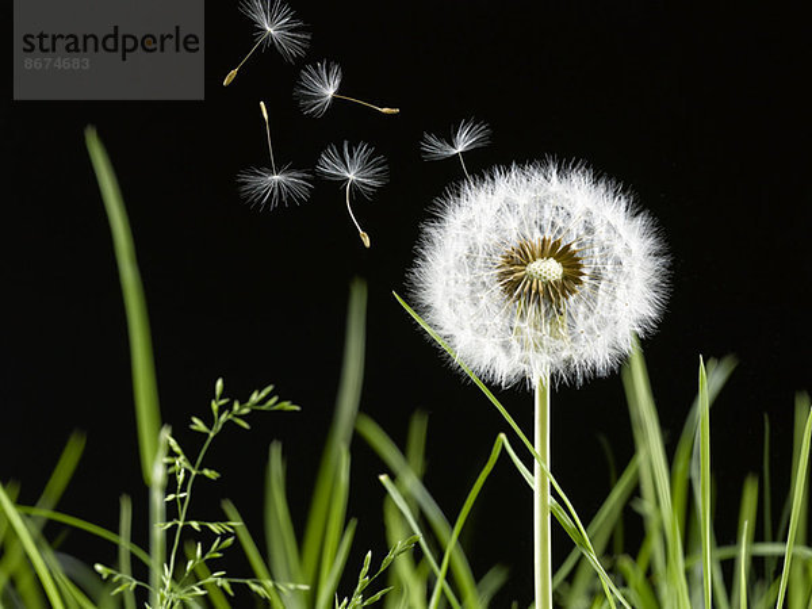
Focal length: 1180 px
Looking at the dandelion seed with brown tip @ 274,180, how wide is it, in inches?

approximately 0.6 inches

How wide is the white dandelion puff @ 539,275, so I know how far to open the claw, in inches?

approximately 1.8 inches

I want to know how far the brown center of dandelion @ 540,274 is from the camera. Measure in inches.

approximately 8.2 inches

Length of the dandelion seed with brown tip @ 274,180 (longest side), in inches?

approximately 0.9 inches

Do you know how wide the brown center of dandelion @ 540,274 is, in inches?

approximately 0.6 inches

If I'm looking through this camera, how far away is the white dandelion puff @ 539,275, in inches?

approximately 8.2 inches

